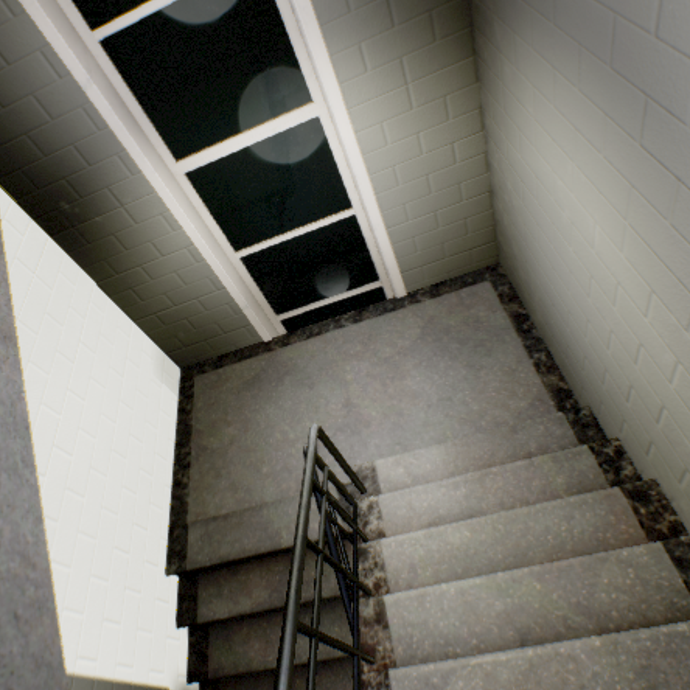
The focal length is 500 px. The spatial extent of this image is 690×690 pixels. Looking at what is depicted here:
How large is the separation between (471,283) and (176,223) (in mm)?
2387

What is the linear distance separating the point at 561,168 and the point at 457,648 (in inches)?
82.8

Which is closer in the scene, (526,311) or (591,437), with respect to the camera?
(591,437)

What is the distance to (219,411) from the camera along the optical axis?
13.8ft

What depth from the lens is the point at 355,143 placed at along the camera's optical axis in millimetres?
3141

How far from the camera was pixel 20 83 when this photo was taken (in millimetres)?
2491

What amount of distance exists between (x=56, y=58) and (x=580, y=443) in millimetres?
3628

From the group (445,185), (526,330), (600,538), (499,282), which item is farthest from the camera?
(499,282)

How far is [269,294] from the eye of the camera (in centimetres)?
433

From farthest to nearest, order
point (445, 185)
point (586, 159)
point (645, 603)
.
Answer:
point (445, 185) → point (645, 603) → point (586, 159)

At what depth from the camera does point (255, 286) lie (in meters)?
4.20

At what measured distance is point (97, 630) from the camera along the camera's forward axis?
2.75m

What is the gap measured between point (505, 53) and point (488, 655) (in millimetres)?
2616

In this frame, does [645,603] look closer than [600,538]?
Yes

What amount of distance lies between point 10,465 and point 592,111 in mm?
2040

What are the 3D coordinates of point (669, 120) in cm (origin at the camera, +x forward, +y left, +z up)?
(144, -88, 62)

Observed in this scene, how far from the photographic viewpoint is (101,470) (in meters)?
3.15

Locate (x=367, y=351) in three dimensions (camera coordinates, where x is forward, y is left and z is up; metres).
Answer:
(4.10, -0.16, -0.05)

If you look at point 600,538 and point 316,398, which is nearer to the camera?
point 600,538

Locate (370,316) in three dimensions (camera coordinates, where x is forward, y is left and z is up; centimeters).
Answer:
(431, -20, 26)

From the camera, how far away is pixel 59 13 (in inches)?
93.4

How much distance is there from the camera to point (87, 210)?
3.17 m

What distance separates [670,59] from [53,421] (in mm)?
3224
